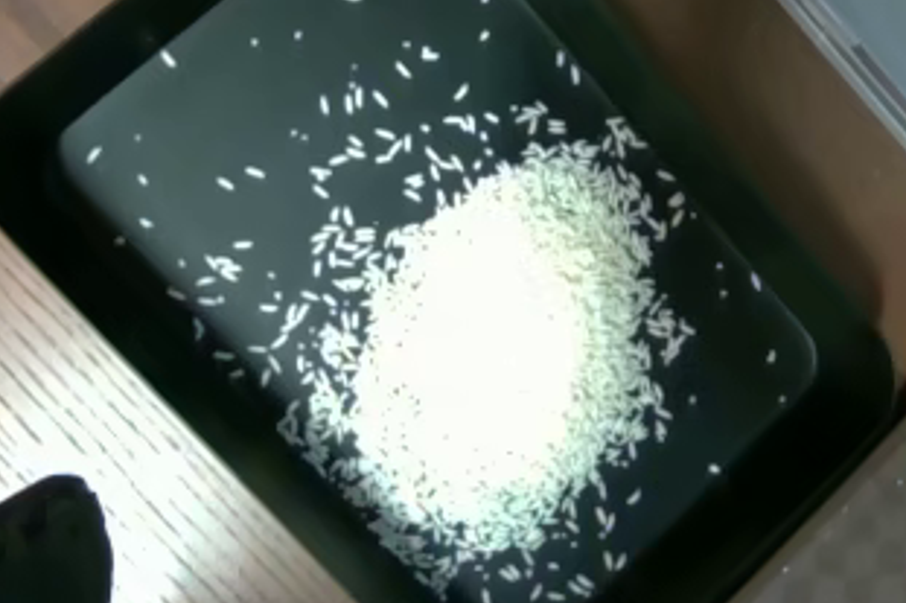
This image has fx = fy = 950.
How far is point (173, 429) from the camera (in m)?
0.325
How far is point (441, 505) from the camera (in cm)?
33.6
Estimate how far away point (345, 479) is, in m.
0.330
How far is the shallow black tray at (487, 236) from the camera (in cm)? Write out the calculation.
Real size ~ 20.0 cm
Edge pixels: (236, 470), (656, 80)
Size in pixels = sqrt((656 - 236)**2 + (470 - 80)**2) = 573 px
Distance = focal length * real size / size in pixels = 950 * 20.0 / 573 = 33.2 cm
